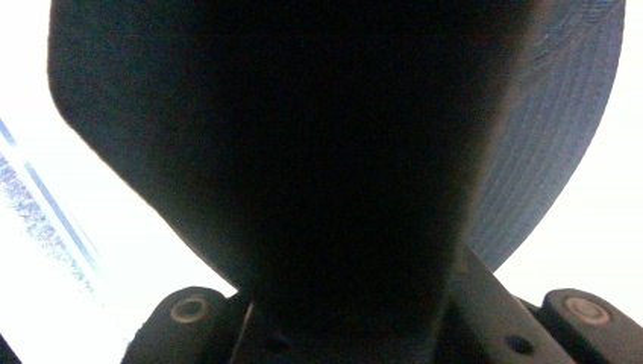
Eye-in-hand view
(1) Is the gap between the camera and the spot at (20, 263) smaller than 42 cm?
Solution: No
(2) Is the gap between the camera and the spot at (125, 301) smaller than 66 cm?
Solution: No
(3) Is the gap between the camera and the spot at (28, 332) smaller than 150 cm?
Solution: Yes
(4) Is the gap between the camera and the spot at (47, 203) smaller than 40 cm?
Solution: No
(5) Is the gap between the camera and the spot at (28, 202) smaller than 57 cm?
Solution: No
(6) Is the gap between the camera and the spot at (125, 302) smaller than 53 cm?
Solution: No
